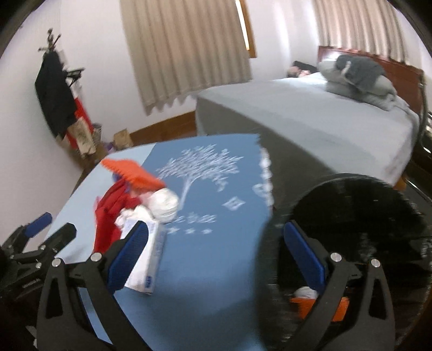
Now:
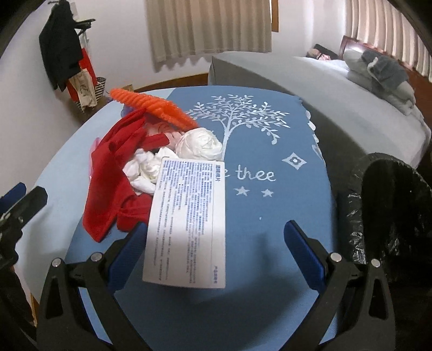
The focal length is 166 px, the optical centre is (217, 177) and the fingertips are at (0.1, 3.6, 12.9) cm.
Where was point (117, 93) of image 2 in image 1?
[104, 164]
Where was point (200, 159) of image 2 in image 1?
[161, 212]
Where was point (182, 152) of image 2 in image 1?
[151, 207]
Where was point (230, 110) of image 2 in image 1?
[194, 164]
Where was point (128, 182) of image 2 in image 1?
[118, 229]
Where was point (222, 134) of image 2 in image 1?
[183, 188]
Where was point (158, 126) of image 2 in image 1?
[135, 189]
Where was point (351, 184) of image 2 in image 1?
[283, 215]
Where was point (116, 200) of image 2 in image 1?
[112, 241]
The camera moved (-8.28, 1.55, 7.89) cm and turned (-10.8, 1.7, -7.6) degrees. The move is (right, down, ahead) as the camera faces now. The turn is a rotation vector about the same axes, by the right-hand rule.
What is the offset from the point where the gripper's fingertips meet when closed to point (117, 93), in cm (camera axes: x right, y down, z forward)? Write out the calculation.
In image 1: (104, 164)
Lens distortion: too large to triangulate
Estimated depth ≈ 20.1 cm
Right of the camera ≈ -15.8 cm
Down from the camera ≈ -13.2 cm
Offset = (right, down, depth) - fingertips = (-15.8, -13.2, 20.1) - (0.1, 3.6, 12.9) = (-15.9, -16.8, 7.2) cm
Between the fingers? no
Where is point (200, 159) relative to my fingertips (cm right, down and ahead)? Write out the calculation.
In image 1: (161, 212)
Lens distortion: too large to triangulate
Estimated depth ≈ 17.3 cm
Right of the camera = (x - centre x) * depth / focal length = (200 - 217) * 17.3 / 166 = -1.8 cm
Down from the camera = (y - centre y) * depth / focal length = (159 - 177) * 17.3 / 166 = -1.9 cm
Offset = (right, down, depth) - fingertips = (-1.8, -1.9, 17.3) - (0.1, 3.6, 12.9) = (-1.9, -5.5, 4.4) cm
Between the fingers? no
